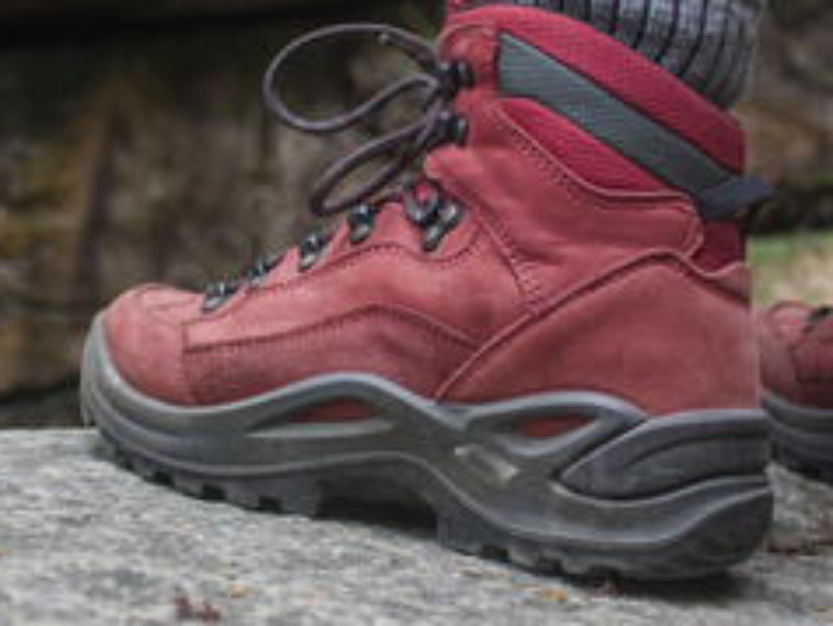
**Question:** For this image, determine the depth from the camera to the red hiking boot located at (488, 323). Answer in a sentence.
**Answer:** The red hiking boot located at (488, 323) lies at roughly 55.2 cm from the camera.

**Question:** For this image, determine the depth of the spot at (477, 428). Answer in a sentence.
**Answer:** The spot at (477, 428) lies at roughly 55.4 cm from the camera.

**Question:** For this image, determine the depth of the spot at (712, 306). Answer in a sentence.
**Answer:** The spot at (712, 306) lies at roughly 53.8 cm from the camera.

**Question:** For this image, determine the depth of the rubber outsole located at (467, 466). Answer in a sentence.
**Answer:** The rubber outsole located at (467, 466) lies at roughly 55.7 cm from the camera.

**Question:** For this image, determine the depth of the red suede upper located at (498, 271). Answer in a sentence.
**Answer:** The red suede upper located at (498, 271) lies at roughly 55.0 cm from the camera.

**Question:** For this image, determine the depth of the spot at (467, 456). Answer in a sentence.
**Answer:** The spot at (467, 456) lies at roughly 55.6 cm from the camera.

